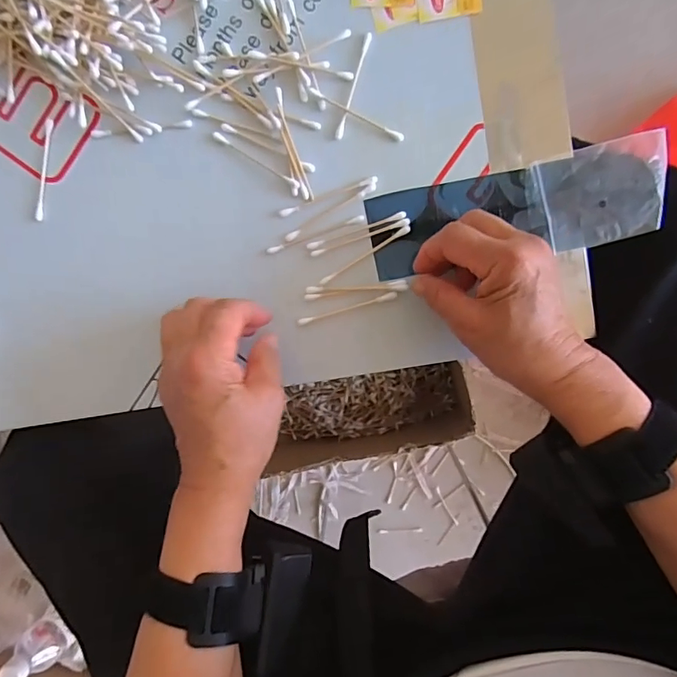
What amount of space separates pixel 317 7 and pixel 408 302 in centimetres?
21.4

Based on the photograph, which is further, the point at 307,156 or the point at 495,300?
the point at 307,156

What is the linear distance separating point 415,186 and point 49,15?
265 millimetres

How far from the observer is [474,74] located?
0.339m

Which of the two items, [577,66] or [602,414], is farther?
[577,66]

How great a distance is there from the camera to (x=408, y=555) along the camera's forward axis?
82.0 centimetres

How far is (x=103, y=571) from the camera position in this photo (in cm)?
35.7

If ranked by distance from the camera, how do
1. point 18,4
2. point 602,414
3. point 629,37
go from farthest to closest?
1. point 629,37
2. point 18,4
3. point 602,414

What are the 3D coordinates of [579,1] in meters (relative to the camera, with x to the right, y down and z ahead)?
(0.372, -0.519, 0.753)

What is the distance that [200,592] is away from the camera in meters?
0.261

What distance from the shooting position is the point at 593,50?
0.760m

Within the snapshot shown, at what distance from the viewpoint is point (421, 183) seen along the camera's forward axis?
1.135ft

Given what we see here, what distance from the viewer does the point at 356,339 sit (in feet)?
1.182

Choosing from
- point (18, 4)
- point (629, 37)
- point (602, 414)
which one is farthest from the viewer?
point (629, 37)

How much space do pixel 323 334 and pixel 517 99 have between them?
21.2 cm

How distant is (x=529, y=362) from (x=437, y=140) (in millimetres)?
172

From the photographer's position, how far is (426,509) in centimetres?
81.5

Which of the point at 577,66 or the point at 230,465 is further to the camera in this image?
the point at 577,66

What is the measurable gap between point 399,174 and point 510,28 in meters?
0.121

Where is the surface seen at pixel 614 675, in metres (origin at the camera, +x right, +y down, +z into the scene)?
(0.144, 0.176, 0.255)

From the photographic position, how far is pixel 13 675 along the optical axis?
640 millimetres

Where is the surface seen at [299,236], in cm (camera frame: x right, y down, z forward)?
(-2.8, -7.3, 35.0)

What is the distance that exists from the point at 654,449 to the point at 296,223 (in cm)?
25.8
